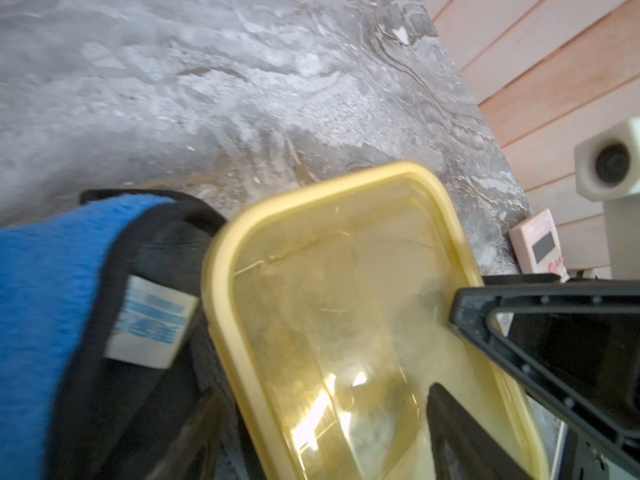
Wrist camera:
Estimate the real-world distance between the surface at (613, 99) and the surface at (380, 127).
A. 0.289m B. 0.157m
A
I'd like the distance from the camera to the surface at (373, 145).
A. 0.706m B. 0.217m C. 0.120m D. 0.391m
B
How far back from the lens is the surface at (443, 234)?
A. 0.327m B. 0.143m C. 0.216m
B
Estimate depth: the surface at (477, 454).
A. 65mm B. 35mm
A
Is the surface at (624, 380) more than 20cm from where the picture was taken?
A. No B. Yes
A
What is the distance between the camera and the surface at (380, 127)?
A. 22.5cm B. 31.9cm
A
